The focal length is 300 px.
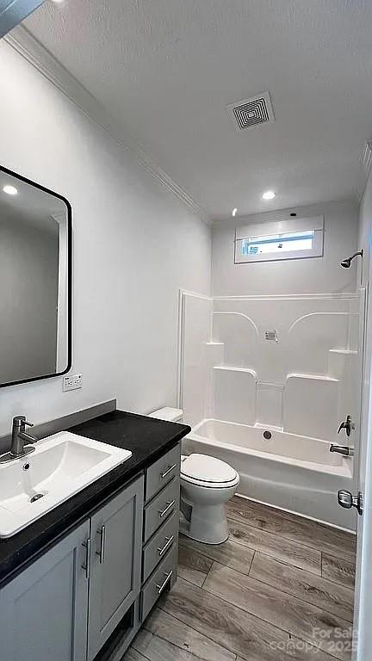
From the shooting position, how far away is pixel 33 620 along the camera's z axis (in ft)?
2.80

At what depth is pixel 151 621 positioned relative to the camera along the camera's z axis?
1.50 m

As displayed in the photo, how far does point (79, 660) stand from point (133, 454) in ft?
2.19

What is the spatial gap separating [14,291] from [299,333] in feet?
8.54

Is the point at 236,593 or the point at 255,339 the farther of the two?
the point at 255,339

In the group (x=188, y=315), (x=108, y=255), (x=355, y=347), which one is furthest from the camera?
(x=188, y=315)

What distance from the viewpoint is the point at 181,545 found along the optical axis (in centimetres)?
205

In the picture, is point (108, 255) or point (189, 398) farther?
point (189, 398)

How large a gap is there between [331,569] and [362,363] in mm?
1333

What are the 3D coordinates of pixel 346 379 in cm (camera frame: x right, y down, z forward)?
(149, 46, 278)

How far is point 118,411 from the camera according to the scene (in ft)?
6.31

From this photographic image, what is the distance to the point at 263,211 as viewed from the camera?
319 centimetres

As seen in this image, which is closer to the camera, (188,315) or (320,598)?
(320,598)

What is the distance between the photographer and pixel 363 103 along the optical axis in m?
1.59

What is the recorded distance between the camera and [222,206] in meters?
3.07

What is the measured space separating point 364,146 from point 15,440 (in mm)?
2587

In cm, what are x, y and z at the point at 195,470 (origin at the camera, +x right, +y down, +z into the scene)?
(6, 99, 212)

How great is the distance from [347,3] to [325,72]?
0.31 metres

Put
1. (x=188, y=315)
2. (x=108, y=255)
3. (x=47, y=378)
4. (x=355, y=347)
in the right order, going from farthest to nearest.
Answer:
(x=188, y=315)
(x=355, y=347)
(x=108, y=255)
(x=47, y=378)

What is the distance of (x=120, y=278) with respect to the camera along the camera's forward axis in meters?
1.97

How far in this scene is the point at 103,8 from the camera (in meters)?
1.15

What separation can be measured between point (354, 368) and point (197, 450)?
5.03ft

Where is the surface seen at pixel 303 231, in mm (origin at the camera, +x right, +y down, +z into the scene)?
(1199, -1006, 3068)
